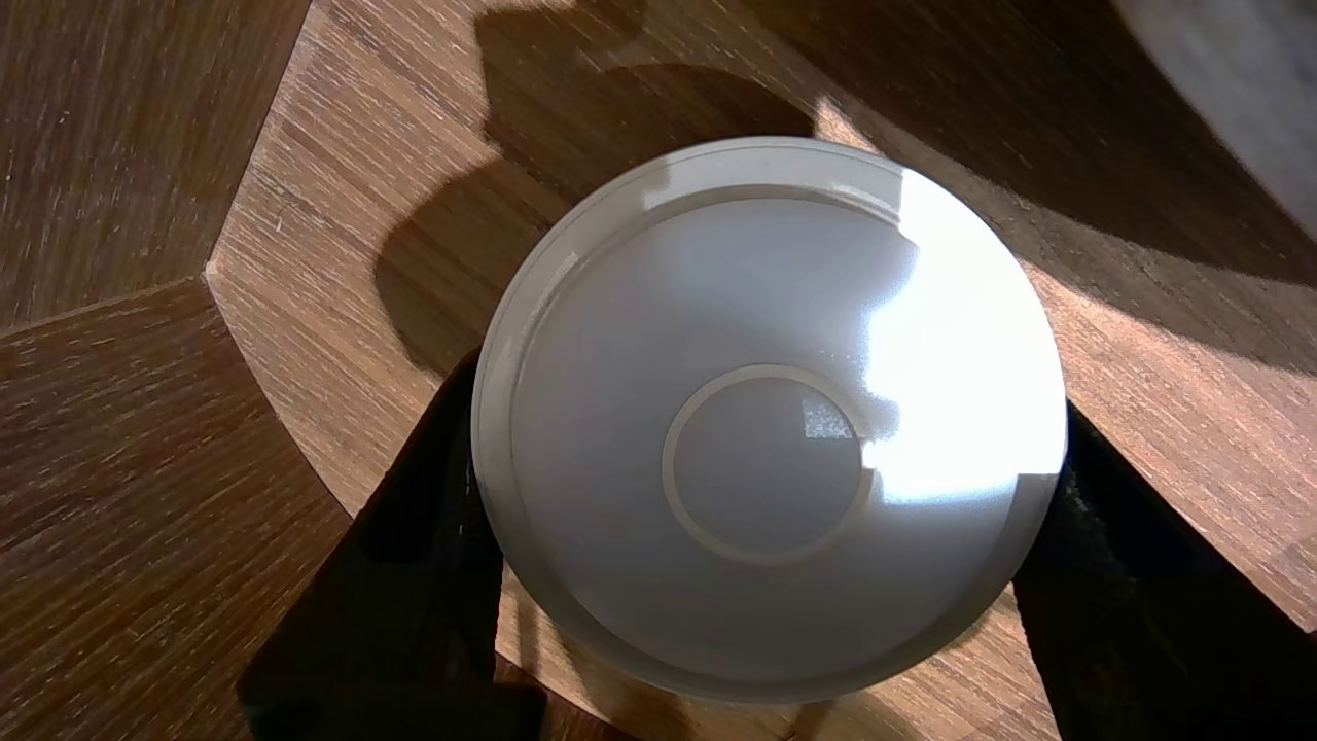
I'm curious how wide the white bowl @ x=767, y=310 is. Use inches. 2.7 in
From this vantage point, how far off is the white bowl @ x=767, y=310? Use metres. 0.072 m
